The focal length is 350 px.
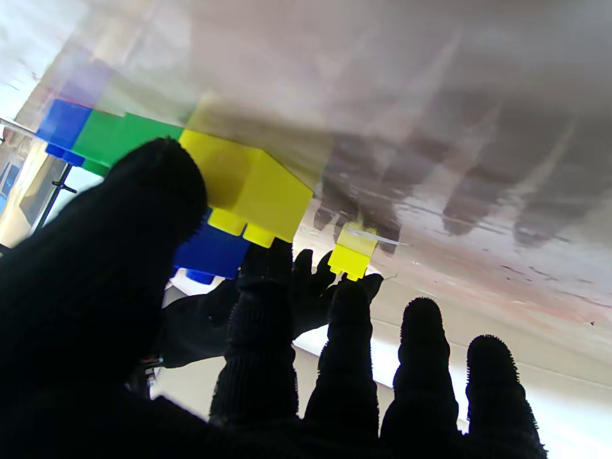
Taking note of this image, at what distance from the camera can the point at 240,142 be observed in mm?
94

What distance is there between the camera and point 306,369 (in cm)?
54.7

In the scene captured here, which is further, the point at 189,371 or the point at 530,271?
the point at 189,371

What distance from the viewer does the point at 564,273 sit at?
3.51 inches

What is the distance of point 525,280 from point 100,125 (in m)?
0.163

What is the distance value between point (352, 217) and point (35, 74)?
0.119 m

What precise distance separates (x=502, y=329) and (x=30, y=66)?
46.3cm

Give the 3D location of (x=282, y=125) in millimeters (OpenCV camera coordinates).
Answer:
(-5, -21, 70)

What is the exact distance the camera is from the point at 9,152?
218.2 centimetres

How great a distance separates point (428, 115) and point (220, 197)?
2.41 inches

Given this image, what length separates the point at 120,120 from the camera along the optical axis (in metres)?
0.125

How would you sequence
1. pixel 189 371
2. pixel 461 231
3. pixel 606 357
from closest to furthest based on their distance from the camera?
pixel 461 231, pixel 606 357, pixel 189 371

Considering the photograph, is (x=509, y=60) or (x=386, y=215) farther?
(x=386, y=215)

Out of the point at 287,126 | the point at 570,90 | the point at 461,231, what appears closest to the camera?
the point at 570,90

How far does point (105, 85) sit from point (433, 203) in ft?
0.298

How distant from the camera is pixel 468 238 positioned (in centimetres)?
9.5

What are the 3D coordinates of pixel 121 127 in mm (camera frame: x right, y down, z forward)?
(-63, -35, 123)

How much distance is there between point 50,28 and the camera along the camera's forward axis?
2.81 inches

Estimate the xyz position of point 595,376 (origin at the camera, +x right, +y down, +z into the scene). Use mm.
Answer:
(306, 156, 346)

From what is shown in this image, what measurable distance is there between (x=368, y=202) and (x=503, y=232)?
3.8cm

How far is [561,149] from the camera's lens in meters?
0.039

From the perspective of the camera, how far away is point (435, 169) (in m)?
0.059

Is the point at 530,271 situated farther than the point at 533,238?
Yes
